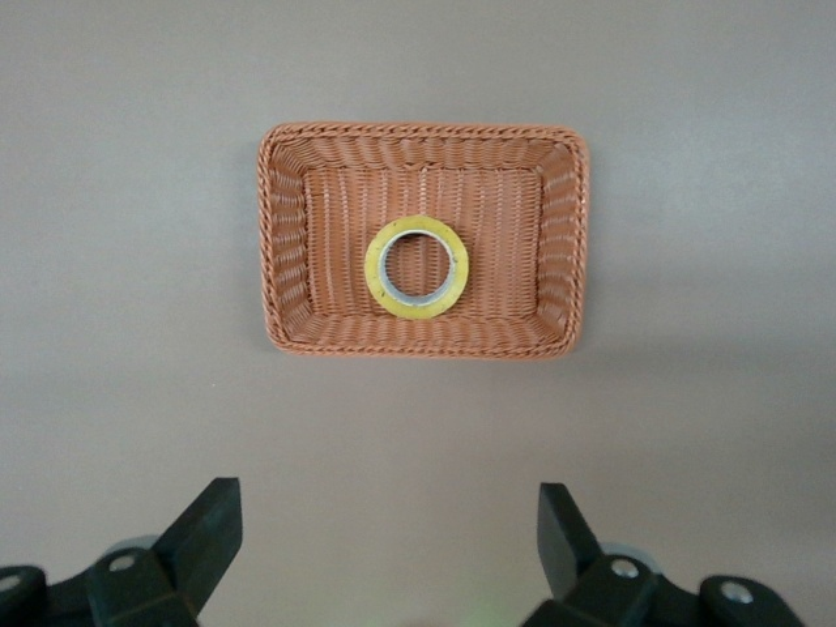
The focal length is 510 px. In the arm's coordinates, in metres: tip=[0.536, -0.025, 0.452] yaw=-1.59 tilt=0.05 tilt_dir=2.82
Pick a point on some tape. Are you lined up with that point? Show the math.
Tape: at (416, 307)
Going straight down, the gripper lands at: (419, 321)
Error right in the image ~ -0.002 m
Error up in the image ~ 0.021 m
Image right, in the arm's axes = (cos(yaw), sin(yaw)) = (cos(-1.59), sin(-1.59)) = (-0.019, -1.000)
Image up, in the arm's axes = (-sin(yaw), cos(yaw)) = (1.000, -0.019)
Move = error right * image right + error up * image up = -0.002 * (-0.019, -1.000) + 0.021 * (1.000, -0.019) = (0.021, 0.002) m
Target = tip + move = (0.536, -0.025) + (0.021, 0.002) = (0.557, -0.023) m
Length of the move = sqrt(0.021**2 + 0.002**2) = 0.021 m
Lined up (within 0.02 m)? 0.021 >= 0.02, so no
